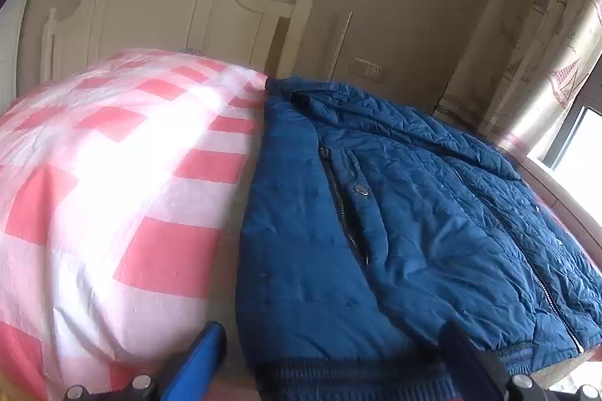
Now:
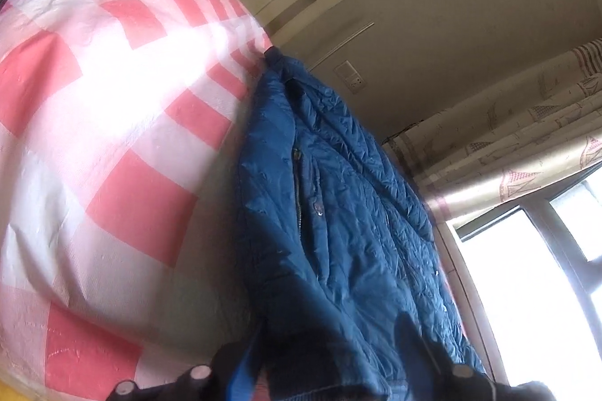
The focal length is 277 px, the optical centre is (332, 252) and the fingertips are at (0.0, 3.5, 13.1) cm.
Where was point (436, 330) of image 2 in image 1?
[553, 267]
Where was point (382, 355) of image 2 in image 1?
[484, 319]
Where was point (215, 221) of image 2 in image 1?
[238, 245]
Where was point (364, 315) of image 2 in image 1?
[450, 279]
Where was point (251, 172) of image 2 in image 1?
[261, 189]
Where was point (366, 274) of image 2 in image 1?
[439, 236]
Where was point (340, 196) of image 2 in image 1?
[387, 170]
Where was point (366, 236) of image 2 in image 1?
[430, 197]
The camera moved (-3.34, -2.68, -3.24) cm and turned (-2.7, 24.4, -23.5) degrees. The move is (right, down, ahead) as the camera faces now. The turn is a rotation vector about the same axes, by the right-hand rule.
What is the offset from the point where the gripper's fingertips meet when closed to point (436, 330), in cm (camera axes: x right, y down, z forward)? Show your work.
In image 1: (553, 267)
Lens distortion: too large to triangulate
Estimated depth ≈ 32.9 cm
Right of the camera ≈ 13.5 cm
Down from the camera ≈ 10.1 cm
From the fingertips = (right, down, depth) - fingertips = (13.5, 10.1, 32.9) - (0.0, 3.5, 13.1) = (13.5, 6.6, 19.8) cm
Between the fingers? no
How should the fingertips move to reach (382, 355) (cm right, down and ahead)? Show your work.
In image 1: (484, 319)
Lens distortion: too large to triangulate
Estimated depth ≈ 20.0 cm
Right of the camera ≈ 3.9 cm
Down from the camera ≈ 8.0 cm
From the fingertips = (right, down, depth) - fingertips = (3.9, 8.0, 20.0) - (0.0, 3.5, 13.1) = (3.9, 4.5, 6.9) cm
Between the fingers? no
